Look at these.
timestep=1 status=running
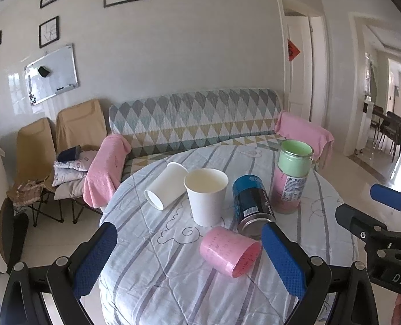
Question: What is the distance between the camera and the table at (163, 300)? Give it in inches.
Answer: approx. 7.2 inches

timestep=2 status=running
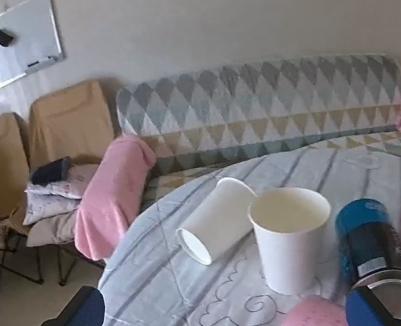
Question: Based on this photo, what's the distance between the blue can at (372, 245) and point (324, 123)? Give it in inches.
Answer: approx. 51.1 inches

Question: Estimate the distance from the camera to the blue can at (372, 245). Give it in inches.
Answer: approx. 8.4 inches

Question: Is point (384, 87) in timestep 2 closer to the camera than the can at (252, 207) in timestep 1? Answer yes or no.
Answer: no

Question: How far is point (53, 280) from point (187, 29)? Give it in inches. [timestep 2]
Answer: approx. 59.2 inches

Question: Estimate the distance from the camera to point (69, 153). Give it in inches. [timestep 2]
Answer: approx. 58.2 inches

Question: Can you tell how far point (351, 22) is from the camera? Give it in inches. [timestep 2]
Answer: approx. 55.7 inches

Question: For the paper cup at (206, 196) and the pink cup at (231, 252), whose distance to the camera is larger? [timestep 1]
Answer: the paper cup

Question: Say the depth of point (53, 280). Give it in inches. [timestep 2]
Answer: approx. 54.0 inches

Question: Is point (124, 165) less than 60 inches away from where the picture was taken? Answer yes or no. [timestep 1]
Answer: yes

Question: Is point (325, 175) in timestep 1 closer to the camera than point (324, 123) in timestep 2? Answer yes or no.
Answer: no

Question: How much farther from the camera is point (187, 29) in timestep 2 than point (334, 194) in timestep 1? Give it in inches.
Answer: 41.6 inches

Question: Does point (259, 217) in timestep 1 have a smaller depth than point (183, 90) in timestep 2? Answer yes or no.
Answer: yes

